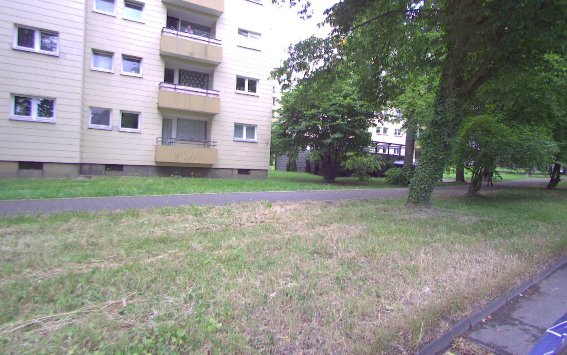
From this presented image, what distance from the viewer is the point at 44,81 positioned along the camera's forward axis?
13.6 metres

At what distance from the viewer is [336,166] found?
20.1 m

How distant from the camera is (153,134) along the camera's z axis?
1702 cm

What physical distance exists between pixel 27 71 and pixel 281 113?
11686 millimetres

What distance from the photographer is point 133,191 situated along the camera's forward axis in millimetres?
10257

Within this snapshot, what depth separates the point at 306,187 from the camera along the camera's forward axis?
13680 millimetres

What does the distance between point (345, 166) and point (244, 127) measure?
7808 mm

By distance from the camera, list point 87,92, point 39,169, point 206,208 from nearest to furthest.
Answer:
point 206,208 < point 39,169 < point 87,92

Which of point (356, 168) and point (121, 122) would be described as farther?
point (356, 168)

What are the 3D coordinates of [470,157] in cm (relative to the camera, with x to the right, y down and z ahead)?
(603, -63, 1062)

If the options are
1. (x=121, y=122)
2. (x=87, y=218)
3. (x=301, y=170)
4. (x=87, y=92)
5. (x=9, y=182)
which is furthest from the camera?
(x=301, y=170)

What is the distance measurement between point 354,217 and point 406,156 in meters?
14.2

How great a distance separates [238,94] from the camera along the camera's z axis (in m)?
19.0

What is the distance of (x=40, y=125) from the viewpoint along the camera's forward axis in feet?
44.6

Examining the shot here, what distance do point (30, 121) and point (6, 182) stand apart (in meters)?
3.14

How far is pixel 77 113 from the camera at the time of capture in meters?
14.2

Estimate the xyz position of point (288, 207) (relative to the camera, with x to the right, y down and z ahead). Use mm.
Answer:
(121, 735, 8417)

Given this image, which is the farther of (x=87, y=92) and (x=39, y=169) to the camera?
(x=87, y=92)

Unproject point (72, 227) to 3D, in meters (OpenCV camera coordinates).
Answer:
(-3.31, 0.75, 5.34)

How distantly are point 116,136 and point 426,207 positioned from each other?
14.3 m

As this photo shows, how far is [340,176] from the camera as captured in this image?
78.5 ft

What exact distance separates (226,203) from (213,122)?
10663mm

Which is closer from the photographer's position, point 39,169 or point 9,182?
point 9,182
